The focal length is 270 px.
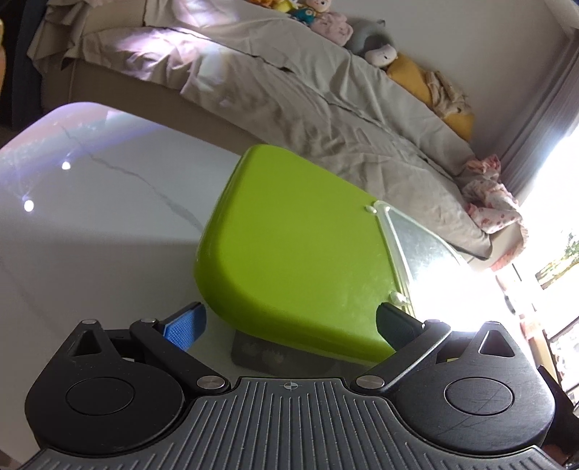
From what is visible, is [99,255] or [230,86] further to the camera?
[230,86]

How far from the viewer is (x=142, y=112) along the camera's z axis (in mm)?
775

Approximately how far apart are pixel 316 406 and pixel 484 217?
4.926 ft

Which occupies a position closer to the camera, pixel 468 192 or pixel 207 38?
pixel 207 38

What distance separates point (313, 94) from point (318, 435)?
1.257 meters

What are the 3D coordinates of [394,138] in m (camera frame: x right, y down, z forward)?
(0.539, -0.528, 1.257)

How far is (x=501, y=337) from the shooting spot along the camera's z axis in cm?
6.9

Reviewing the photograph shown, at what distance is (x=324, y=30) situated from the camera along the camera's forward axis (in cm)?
117.5

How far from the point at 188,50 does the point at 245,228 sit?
3.177 feet

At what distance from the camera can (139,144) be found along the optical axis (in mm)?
407

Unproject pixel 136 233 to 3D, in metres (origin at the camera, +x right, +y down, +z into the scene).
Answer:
(-0.194, -0.008, 0.302)

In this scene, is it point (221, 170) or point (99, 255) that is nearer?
point (99, 255)

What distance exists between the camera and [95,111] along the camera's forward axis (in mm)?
399

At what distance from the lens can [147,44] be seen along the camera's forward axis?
69.7cm

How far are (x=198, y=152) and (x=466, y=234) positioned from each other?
4.099 feet

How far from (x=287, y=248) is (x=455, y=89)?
1.839 meters

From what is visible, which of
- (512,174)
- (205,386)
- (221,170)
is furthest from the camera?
(512,174)

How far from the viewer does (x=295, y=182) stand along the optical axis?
10.05 inches

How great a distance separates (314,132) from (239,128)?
259 millimetres

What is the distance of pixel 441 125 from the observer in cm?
140.0

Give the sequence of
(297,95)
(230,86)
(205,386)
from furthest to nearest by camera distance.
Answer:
(297,95), (230,86), (205,386)

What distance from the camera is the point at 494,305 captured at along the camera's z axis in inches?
72.73

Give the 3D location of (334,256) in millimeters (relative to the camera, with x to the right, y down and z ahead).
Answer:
(32, 12, 197)
